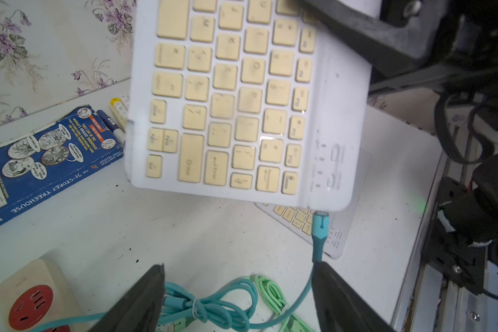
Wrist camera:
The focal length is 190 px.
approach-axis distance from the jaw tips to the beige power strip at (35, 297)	6.2 centimeters
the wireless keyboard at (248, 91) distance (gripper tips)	9.6 centimeters
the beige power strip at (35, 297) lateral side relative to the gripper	left
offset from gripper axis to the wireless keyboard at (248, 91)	right: 0.5 centimeters / up: 7.1 centimeters
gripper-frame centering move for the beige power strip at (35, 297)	left: 22.0 centimeters / down: 12.6 centimeters
